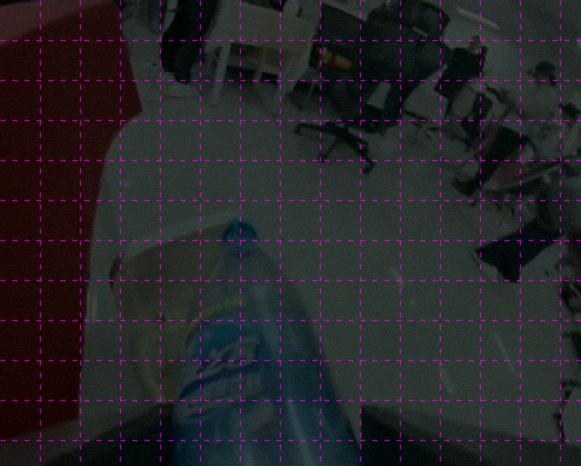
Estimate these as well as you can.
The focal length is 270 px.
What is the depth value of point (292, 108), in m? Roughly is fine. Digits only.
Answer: 2.4
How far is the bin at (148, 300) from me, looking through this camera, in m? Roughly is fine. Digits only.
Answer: 0.3
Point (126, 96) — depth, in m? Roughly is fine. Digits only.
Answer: 0.5
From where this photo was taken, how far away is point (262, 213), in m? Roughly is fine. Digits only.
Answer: 1.3
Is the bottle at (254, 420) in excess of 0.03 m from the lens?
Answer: Yes.
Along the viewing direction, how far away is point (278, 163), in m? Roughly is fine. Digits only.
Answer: 1.6
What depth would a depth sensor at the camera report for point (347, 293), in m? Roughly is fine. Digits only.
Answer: 1.1
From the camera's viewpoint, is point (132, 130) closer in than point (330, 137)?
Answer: Yes.
